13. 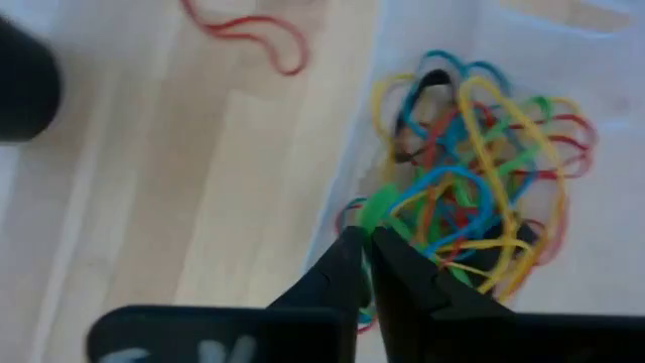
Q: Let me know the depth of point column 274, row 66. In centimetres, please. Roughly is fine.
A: 21
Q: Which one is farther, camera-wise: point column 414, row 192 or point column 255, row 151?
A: point column 255, row 151
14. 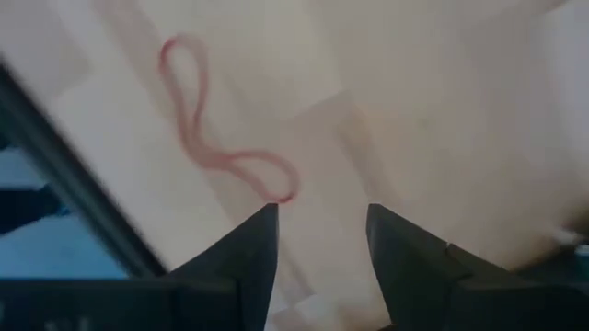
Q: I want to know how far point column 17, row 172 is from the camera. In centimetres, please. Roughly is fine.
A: 21
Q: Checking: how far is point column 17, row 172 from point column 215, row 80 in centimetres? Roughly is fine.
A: 16
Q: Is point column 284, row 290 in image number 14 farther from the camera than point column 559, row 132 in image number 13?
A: yes
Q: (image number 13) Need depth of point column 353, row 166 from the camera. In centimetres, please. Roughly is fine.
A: 20
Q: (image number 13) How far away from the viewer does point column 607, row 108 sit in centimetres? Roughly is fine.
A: 19
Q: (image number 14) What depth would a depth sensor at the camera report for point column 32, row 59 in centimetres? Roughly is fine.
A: 19
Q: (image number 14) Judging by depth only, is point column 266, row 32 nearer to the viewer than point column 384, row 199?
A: yes
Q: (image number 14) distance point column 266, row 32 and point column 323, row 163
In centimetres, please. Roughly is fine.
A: 10
